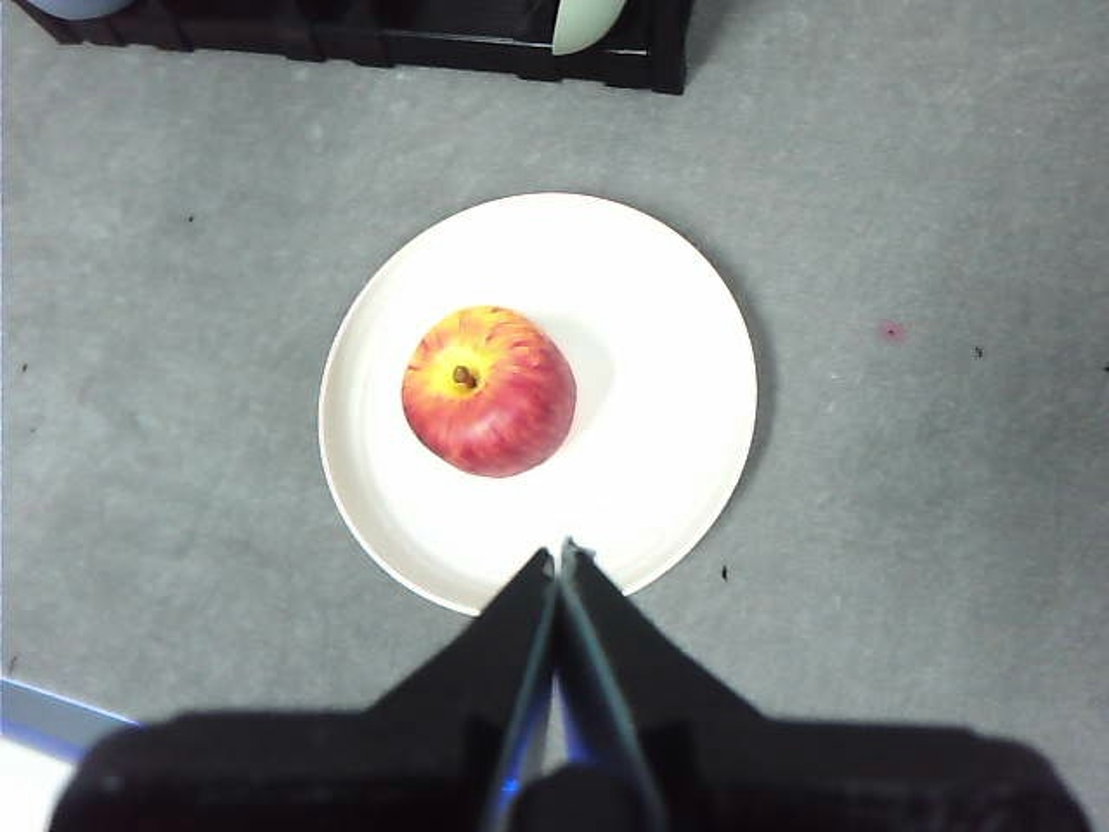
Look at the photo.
### Confirm or deny: the red apple is wider than 3.1 cm.
Yes

